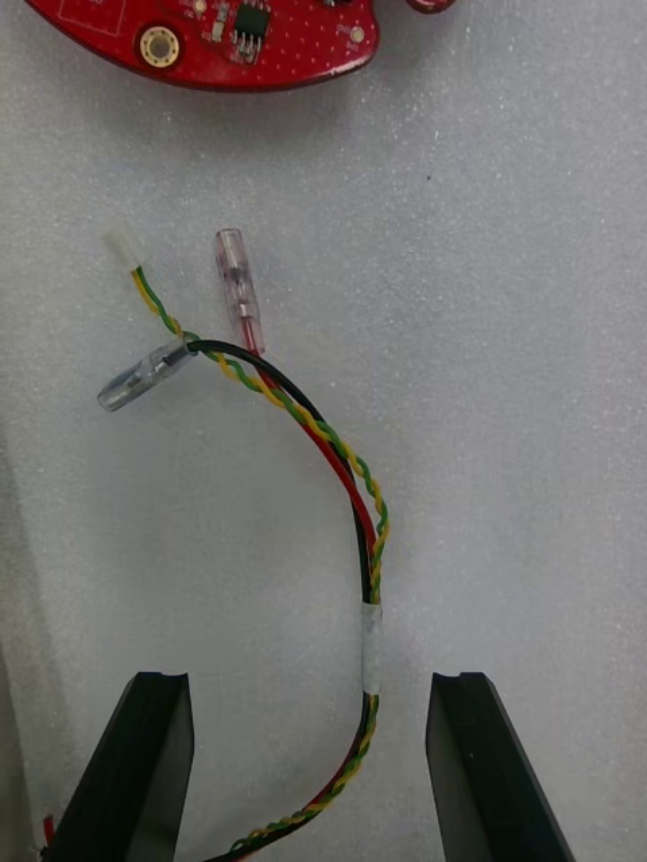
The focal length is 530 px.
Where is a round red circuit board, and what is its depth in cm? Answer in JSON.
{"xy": [228, 41], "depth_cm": 8.2}
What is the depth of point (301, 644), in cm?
12.7
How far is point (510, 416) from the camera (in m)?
0.114
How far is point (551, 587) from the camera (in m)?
0.124
